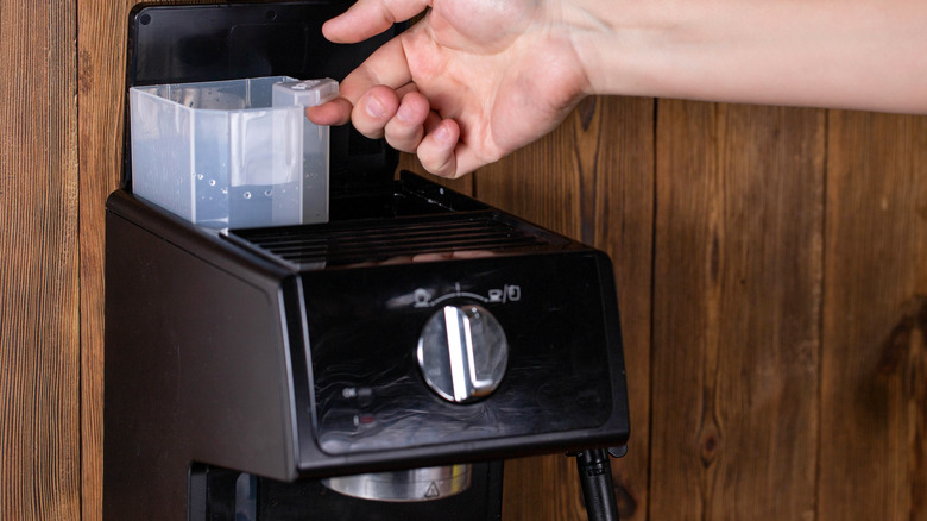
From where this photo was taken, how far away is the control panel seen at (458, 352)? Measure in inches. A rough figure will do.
34

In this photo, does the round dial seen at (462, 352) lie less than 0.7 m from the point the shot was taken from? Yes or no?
no

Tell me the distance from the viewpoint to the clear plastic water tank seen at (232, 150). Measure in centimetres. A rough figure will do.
93

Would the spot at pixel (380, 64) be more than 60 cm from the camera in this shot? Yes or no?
yes

